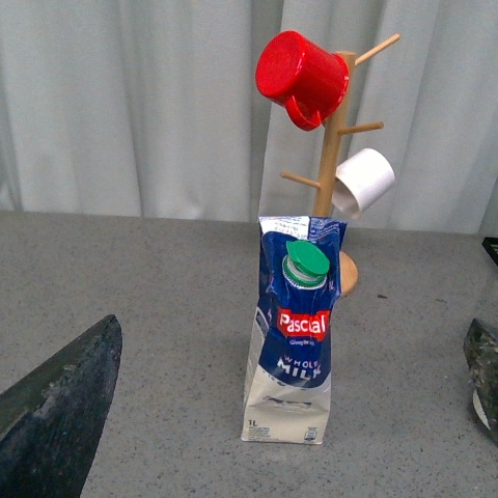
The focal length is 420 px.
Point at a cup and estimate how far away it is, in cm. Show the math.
Location: (300, 77)
Endpoints: (268, 45), (336, 107)
Span in pixels = √((336 − 268)² + (107 − 45)²) = 92 px
Physical span ≈ 9.1 cm
Depth = focal length × physical span / span in pixels = 420 × 9.1 / 92 = 41.5 cm
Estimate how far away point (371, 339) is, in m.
0.493
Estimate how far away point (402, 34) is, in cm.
54.0
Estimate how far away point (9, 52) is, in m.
0.566
